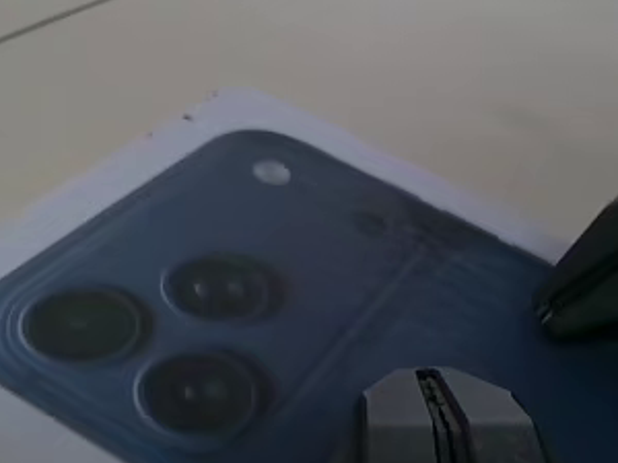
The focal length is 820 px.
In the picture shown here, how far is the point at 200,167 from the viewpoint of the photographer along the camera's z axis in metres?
0.156

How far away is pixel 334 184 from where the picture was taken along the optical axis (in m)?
0.154

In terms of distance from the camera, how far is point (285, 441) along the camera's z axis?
10.4cm

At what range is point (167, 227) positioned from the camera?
0.142m

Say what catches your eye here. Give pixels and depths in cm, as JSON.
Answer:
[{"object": "lid", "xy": [371, 357], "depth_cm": 12.1}]

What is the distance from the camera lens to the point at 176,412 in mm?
109

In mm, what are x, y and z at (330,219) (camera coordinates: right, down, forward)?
(4, -2, 146)

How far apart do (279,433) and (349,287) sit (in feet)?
0.114

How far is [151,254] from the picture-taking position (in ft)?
0.446

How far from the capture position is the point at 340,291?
0.132m

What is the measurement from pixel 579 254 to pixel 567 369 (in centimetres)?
1.9

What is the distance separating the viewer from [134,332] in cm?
12.0

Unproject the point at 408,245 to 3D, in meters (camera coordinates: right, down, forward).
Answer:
(0.018, 0.003, 0.144)
